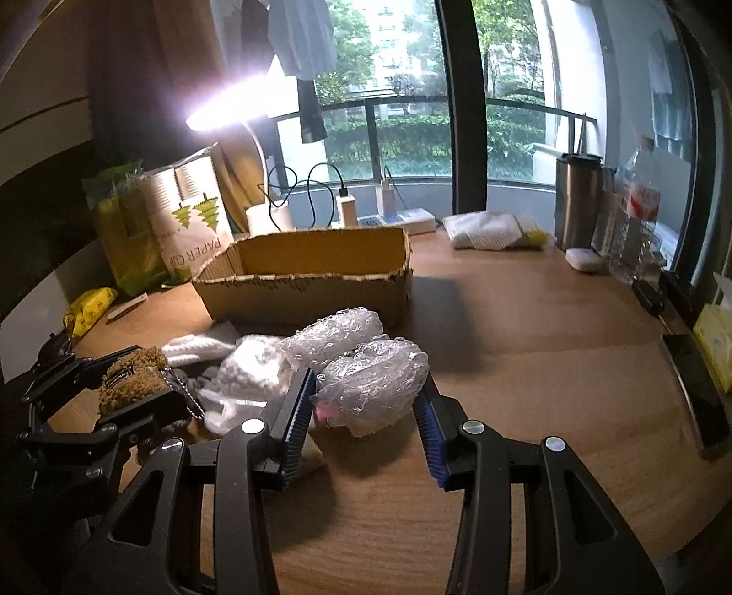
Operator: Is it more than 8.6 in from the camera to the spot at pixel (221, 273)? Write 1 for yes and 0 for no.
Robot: 1
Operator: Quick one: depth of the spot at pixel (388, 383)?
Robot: 3.9 in
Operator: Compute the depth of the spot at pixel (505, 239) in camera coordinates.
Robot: 16.0 in
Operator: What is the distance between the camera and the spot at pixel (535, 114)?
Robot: 55.9 in
